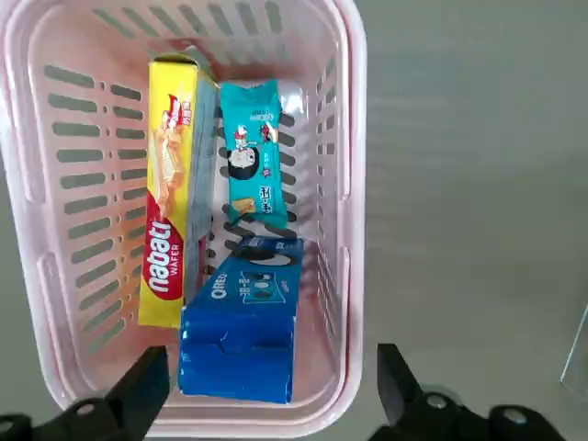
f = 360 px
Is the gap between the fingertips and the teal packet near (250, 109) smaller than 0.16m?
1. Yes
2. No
2
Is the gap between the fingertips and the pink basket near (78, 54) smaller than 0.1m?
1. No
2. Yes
1
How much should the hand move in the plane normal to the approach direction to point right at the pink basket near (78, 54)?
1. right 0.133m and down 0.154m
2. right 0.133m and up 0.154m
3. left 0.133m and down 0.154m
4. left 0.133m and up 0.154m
4
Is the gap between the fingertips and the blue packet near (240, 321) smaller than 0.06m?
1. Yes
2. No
1
